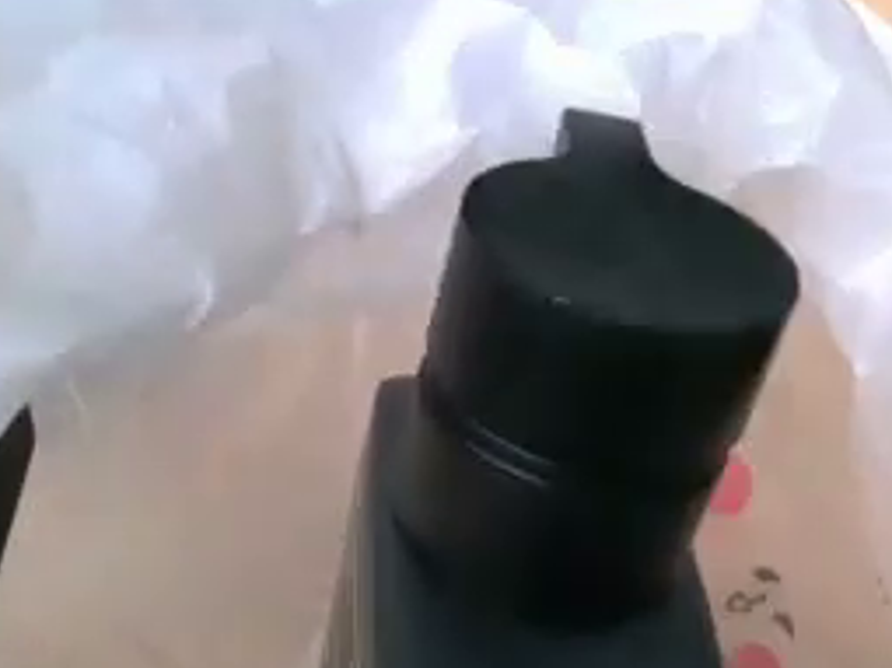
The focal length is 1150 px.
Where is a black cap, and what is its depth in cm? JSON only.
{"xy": [617, 299], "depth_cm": 9.1}
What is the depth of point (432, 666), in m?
0.102
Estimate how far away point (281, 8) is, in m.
0.128
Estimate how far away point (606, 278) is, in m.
0.093
